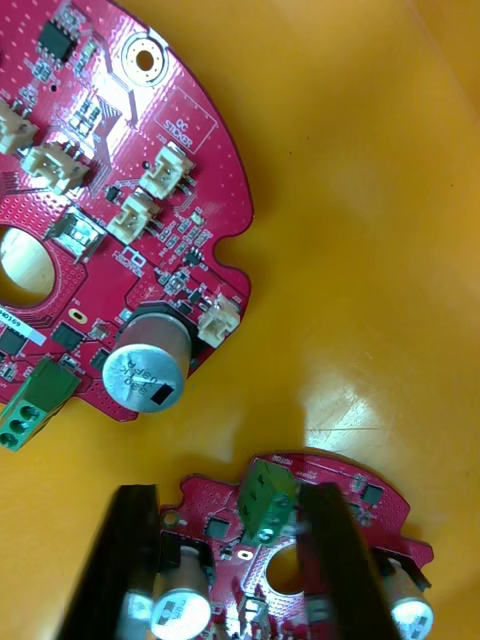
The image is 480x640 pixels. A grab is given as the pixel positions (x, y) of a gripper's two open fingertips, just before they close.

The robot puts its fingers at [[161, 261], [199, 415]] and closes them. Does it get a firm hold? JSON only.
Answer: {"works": true}

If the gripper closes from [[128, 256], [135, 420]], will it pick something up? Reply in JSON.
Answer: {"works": true}

